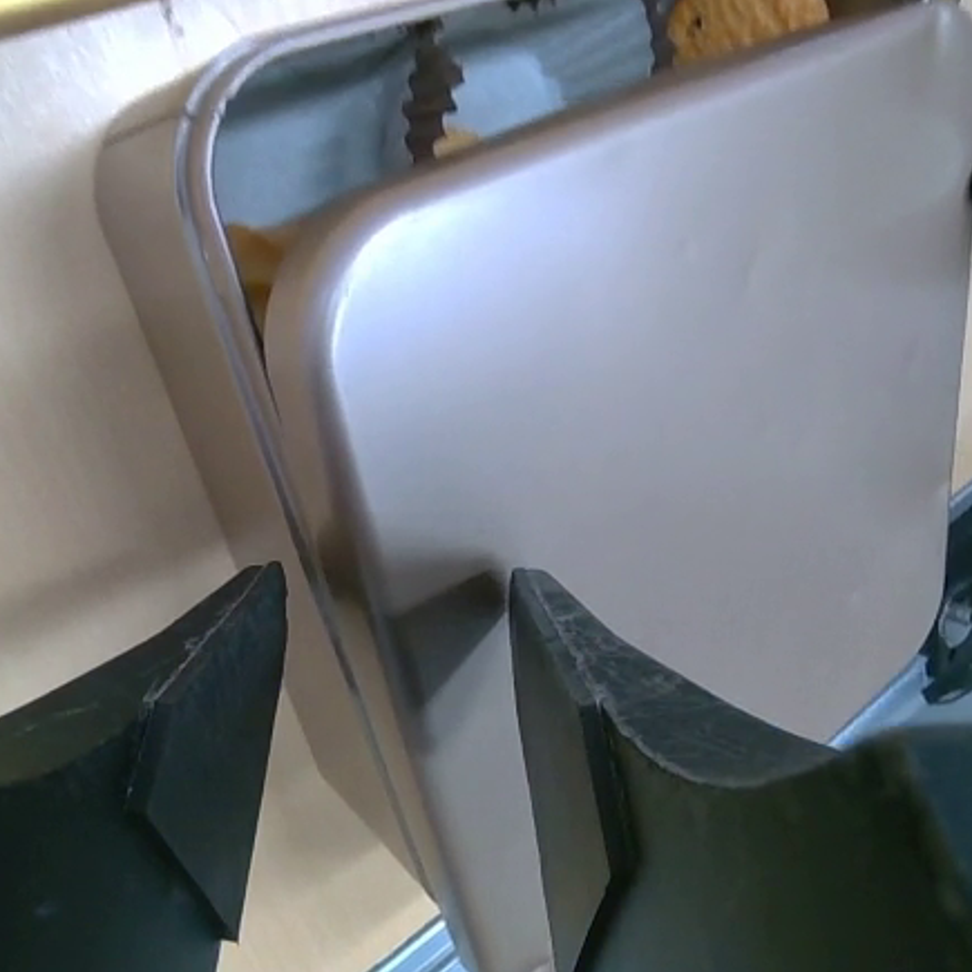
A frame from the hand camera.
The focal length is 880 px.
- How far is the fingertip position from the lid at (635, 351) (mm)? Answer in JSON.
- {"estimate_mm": 58}
